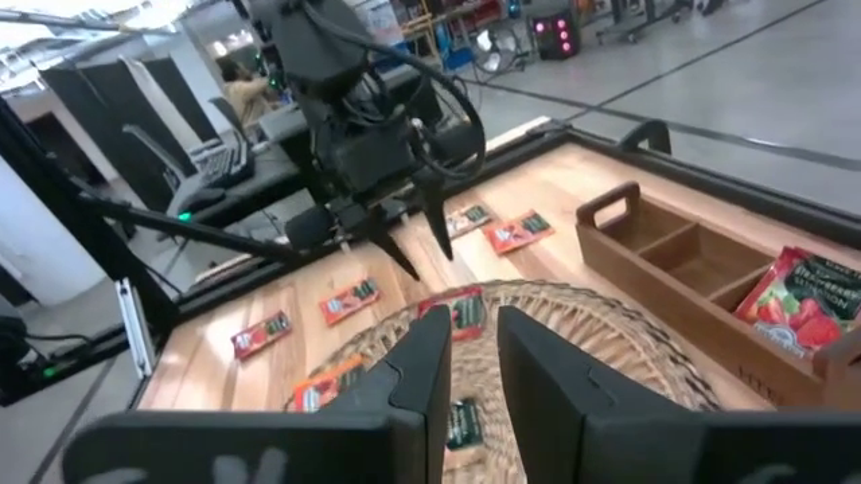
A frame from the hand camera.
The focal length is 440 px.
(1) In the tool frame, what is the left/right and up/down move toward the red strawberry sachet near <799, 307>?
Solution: Right by 220 millimeters / down by 77 millimeters.
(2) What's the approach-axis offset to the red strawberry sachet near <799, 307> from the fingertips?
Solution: 147 millimeters.
